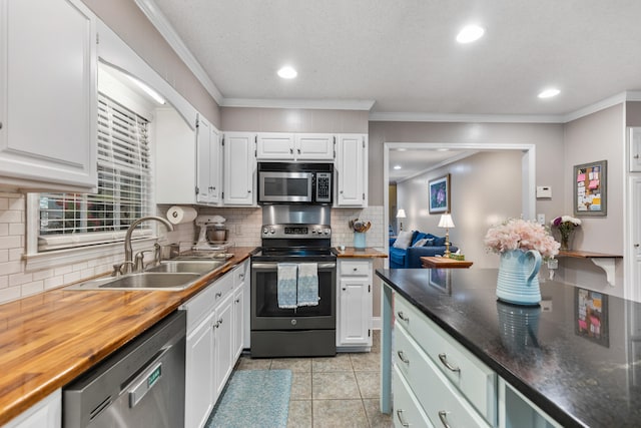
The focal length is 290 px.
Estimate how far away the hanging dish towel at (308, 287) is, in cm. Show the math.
Edges: (308, 263), (308, 306)
Actual size ≈ 39.4 cm
Size in the image = 306 − 263 = 43 px
Distance from the camera = focal length × actual size / size in the image = 290 × 39.4 / 43 = 265.7 cm
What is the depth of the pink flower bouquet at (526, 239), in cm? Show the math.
Edges: (485, 235), (560, 244)
Actual size ≈ 29.1 cm
Size in the image = √((560 − 485)² + (244 − 235)²) = 76 px
Distance from the camera = focal length × actual size / size in the image = 290 × 29.1 / 76 = 111.0 cm
